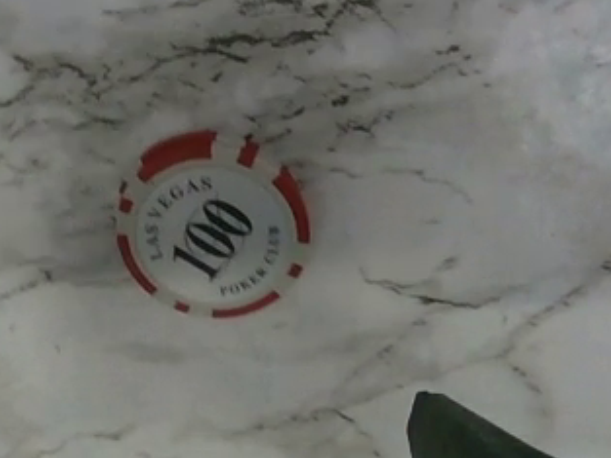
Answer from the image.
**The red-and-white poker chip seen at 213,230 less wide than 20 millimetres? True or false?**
False

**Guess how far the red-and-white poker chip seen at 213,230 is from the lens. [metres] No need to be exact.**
0.16

